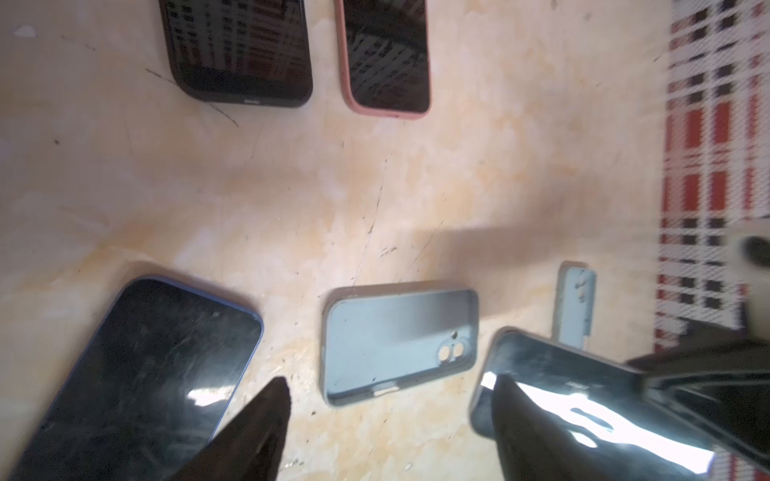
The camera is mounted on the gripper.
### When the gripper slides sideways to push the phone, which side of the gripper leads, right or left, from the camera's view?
right

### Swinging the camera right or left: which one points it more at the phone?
right

